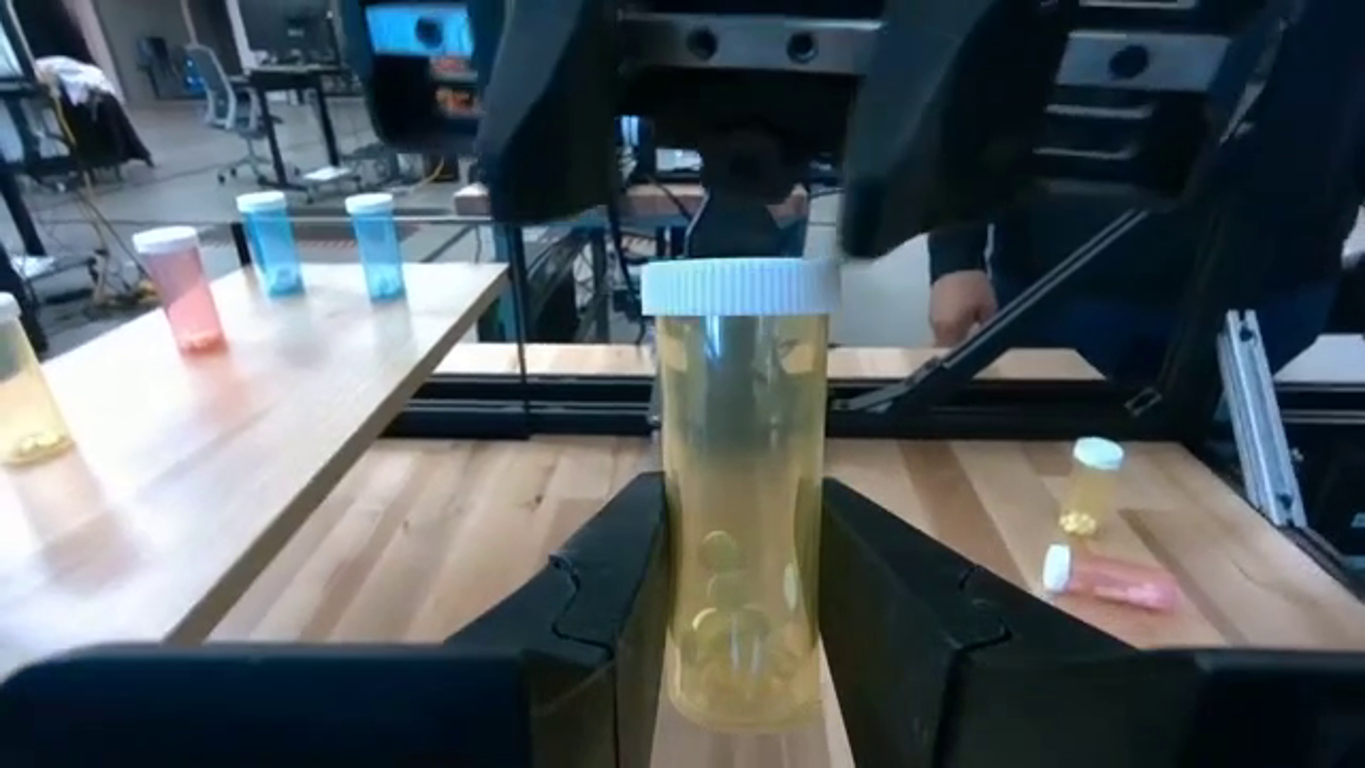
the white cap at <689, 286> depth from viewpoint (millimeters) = 88
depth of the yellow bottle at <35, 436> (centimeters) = 26.3
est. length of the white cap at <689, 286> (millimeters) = 26
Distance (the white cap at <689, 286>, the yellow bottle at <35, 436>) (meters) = 0.307
